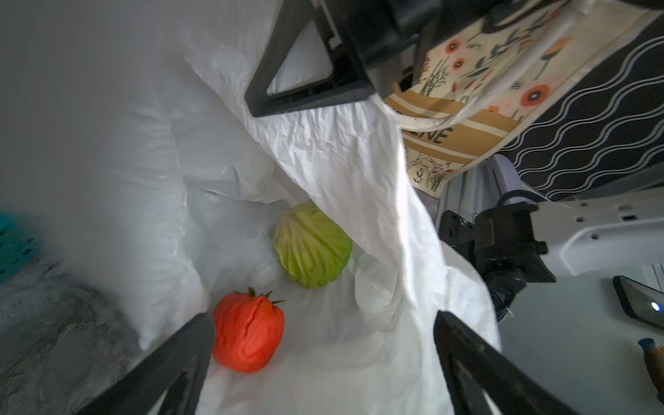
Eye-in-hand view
- How far is the fingertip position from the red tomato? Report lengths in mm.
- About 139 millimetres.
- How should I move, left or right, to get my gripper in line with the cabbage?
- Left.
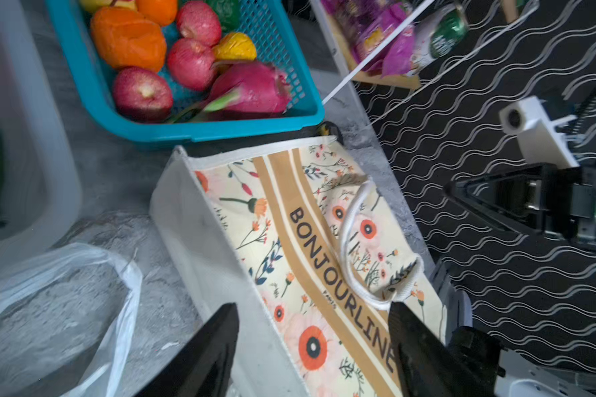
- How far is the fingertip position from the green drink can? Report lengths in mm.
- About 447 millimetres.
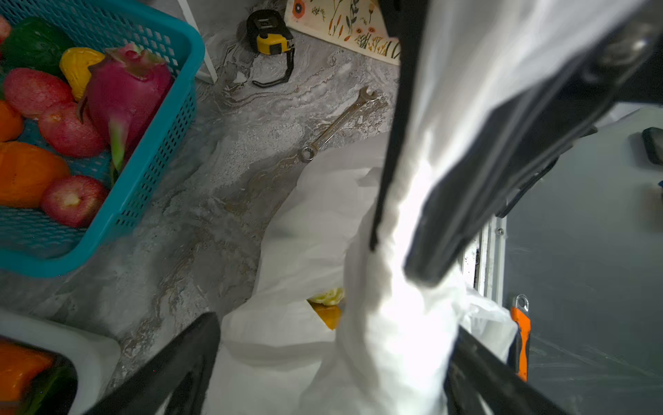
- How far is the fingertip position from the teal basket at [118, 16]? Report lengths in mm.
- About 374 millimetres.
